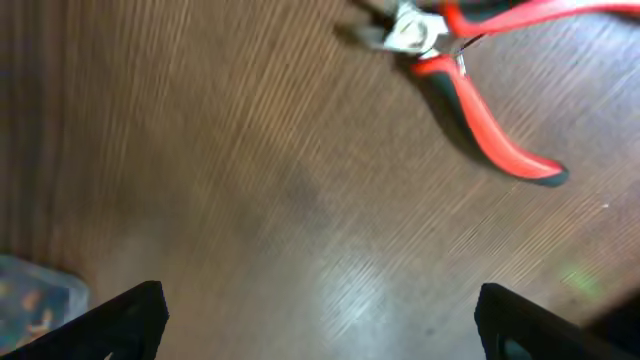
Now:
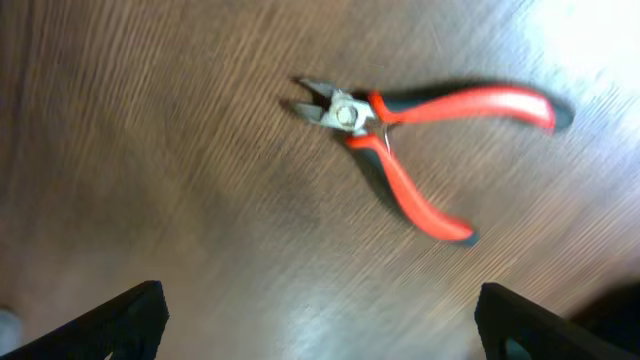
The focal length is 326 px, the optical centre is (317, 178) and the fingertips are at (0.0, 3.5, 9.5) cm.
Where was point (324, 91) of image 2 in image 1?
[387, 7]
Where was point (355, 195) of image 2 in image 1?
[421, 134]
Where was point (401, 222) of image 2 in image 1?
[473, 163]
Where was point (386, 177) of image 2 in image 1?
[459, 106]
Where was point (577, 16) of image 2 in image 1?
out of view
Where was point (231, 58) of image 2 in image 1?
out of view
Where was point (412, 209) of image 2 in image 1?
[488, 144]
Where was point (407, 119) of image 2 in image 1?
[489, 30]
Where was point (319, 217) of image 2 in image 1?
[380, 164]
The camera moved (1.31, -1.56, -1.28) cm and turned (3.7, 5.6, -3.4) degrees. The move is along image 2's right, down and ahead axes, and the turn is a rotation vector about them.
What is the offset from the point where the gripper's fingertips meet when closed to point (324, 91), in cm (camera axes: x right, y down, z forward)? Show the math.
In image 1: (387, 7)
Lens distortion: small
Without the rotation = (387, 7) rotated by (-3.7, -5.6, 3.4) degrees = (362, 39)
Shift in y = 39 - 91 = -52 px
Pixels from centre = 39 - 178 = -139 px
Depth = (focal length * move down - pixels from centre * move ahead) / shift = (326 * (-1.56) - (-139) * (-1.28)) / (-52) = (-508.56 - 177.92) / (-52) = -686.48 / (-52) = 13.2 cm
Right of the camera = (x - centre x) * depth / focal length = (324 - 317) * 13.2 / 326 = 0.3 cm
Down from the camera = (y - centre y) * depth / focal length = (91 - 178) * 13.2 / 326 = -3.5 cm
Offset = (right, down, depth) - fingertips = (0.3, -3.5, 13.2) - (0.0, 3.5, 9.5) = (0.3, -7.0, 3.7) cm
Is that point where the fingertips would close? no
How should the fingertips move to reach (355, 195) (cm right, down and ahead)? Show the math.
In image 1: (421, 134)
Lens distortion: small
Without the rotation = (421, 134) rotated by (-3.7, -5.6, 3.4) degrees = (388, 161)
Shift in y = 161 - 195 = -34 px
Pixels from centre = 161 - 178 = -17 px
Depth = (focal length * move down - pixels from centre * move ahead) / shift = (326 * (-1.56) - (-17) * (-1.28)) / (-34) = (-508.56 - 21.76) / (-34) = -530.32 / (-34) = 15.6 cm
Right of the camera = (x - centre x) * depth / focal length = (355 - 317) * 15.6 / 326 = 1.8 cm
Down from the camera = (y - centre y) * depth / focal length = (195 - 178) * 15.6 / 326 = 0.8 cm
Offset = (right, down, depth) - fingertips = (1.8, 0.8, 15.6) - (0.0, 3.5, 9.5) = (1.8, -2.7, 6.1) cm
Is that point where the fingertips would close? no
